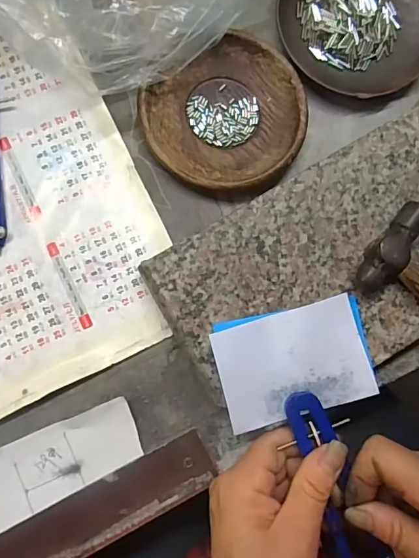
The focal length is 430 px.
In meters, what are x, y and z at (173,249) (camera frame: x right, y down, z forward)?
(-0.023, -0.019, 0.277)

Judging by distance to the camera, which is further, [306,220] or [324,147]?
[324,147]

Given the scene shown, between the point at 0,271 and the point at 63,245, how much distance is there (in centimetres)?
4.4

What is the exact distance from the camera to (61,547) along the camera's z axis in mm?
281

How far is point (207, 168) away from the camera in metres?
0.298

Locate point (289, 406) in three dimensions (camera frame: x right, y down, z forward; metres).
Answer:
(0.049, 0.078, 0.267)

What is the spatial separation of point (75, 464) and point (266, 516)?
12.6 cm

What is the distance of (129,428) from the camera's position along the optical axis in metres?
0.285

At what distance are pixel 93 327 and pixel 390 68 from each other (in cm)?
27.9

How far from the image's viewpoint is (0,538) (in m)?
0.283

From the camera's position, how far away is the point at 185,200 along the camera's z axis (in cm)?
30.4

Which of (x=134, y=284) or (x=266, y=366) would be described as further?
(x=134, y=284)

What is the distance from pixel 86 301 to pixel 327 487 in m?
0.188

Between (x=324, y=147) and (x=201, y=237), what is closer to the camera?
(x=201, y=237)

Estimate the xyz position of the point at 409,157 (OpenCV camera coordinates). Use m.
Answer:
(0.136, -0.083, 0.287)

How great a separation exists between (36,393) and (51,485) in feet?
0.194

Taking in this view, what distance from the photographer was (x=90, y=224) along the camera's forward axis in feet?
0.985

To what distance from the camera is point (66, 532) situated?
0.923 ft

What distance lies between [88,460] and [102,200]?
0.172 meters

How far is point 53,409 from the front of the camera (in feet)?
0.952

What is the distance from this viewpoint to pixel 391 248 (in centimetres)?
25.9
